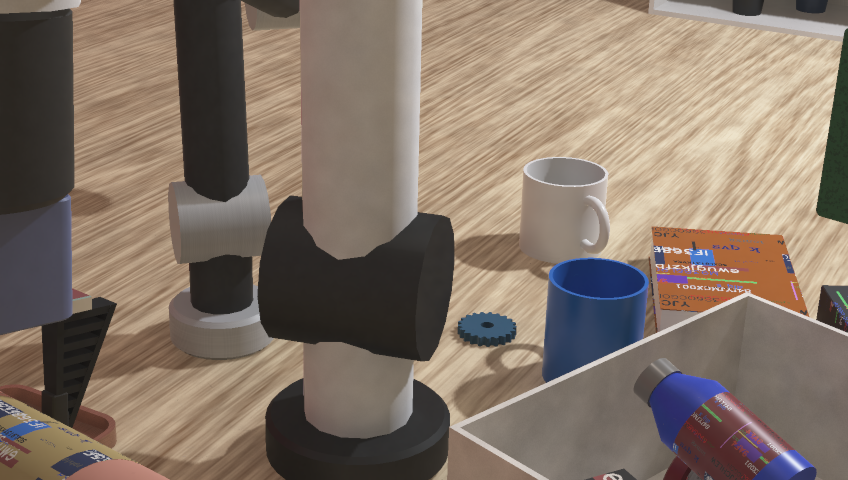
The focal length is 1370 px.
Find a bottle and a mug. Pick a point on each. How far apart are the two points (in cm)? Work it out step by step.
Bottle: pixel (715, 429), depth ≈ 81.9 cm
Mug: pixel (591, 319), depth ≈ 107.2 cm
Difference in the image plane ≈ 6.7 cm
Depth difference = 107.2 − 81.9 = 25.3 cm
Straight-line distance = √(difference in the image plane² + depth difference²) = √(6.7² + 25.3²) = 26.2 cm
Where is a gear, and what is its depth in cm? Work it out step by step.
Position in the image: (487, 329)
Edge pixels: (458, 329), (516, 329)
Apparent size = 516 − 458 = 58 px
Physical size ≈ 5.0 cm
Depth = focal length × physical size / apparent size = 1370 × 5.0 / 58 = 118.1 cm
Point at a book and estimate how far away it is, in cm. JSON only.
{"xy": [717, 272], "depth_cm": 125.3}
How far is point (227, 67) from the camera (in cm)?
108.1
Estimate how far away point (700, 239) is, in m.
1.323
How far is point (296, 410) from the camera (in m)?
1.004
